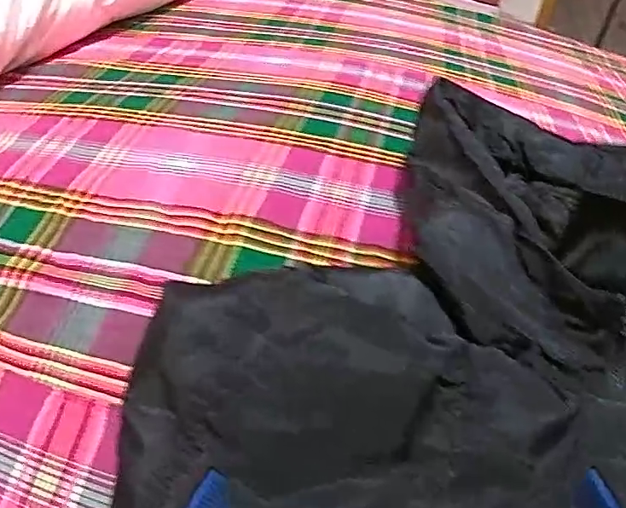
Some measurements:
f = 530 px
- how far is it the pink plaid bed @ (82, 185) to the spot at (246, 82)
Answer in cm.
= 24.6
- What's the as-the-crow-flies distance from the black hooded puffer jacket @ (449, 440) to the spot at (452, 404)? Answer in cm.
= 1.5
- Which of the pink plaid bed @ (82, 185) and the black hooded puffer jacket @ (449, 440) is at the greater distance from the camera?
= pink plaid bed
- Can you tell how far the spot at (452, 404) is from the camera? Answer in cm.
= 19.8
